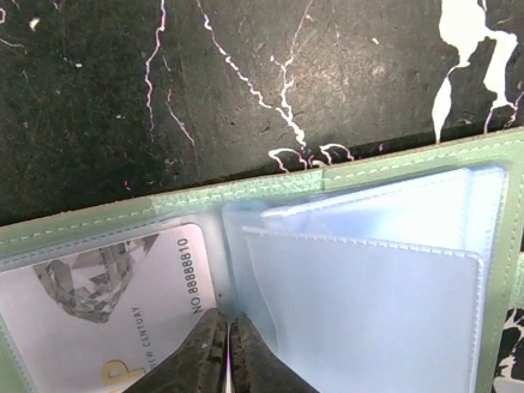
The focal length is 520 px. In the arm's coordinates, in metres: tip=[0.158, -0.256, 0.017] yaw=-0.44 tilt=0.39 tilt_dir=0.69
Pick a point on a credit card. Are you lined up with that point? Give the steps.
Credit card: pixel (103, 306)
Where the gripper would land: (223, 315)
Error right in the image ~ -0.033 m
Error up in the image ~ 0.011 m
Image right, in the arm's axes = (cos(yaw), sin(yaw)) = (cos(-0.44), sin(-0.44)) = (0.905, -0.426)
Image up, in the arm's axes = (-sin(yaw), cos(yaw)) = (0.426, 0.905)
Move = error right * image right + error up * image up = -0.033 * (0.905, -0.426) + 0.011 * (0.426, 0.905) = (-0.025, 0.024) m
Target = tip + move = (0.158, -0.256) + (-0.025, 0.024) = (0.133, -0.232) m
Distance to move = sqrt((-0.025)**2 + 0.024**2) = 0.035 m
Lined up (within 0.02 m)? 0.035 >= 0.02, so no
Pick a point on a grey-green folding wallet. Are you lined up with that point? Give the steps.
Grey-green folding wallet: pixel (361, 254)
Where the gripper would land: (223, 315)
Error right in the image ~ 0.036 m
Error up in the image ~ 0.022 m
Image right, in the arm's axes = (cos(yaw), sin(yaw)) = (cos(-0.44), sin(-0.44)) = (0.905, -0.426)
Image up, in the arm's axes = (-sin(yaw), cos(yaw)) = (0.426, 0.905)
Move = error right * image right + error up * image up = 0.036 * (0.905, -0.426) + 0.022 * (0.426, 0.905) = (0.042, 0.005) m
Target = tip + move = (0.158, -0.256) + (0.042, 0.005) = (0.200, -0.251) m
Distance to move = sqrt(0.042**2 + 0.005**2) = 0.042 m
Lined up (within 0.02 m)? 0.042 >= 0.02, so no
